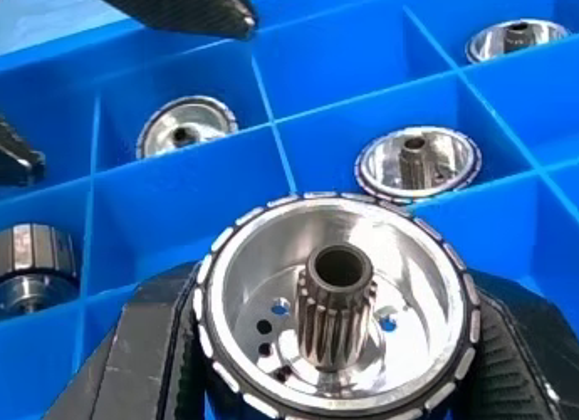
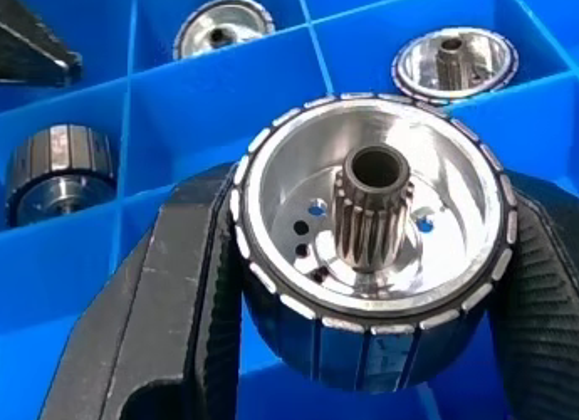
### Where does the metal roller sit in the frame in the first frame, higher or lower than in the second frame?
Lower.

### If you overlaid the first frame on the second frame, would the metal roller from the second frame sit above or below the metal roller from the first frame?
Above.

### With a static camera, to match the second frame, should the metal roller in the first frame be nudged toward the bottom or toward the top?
Toward the top.

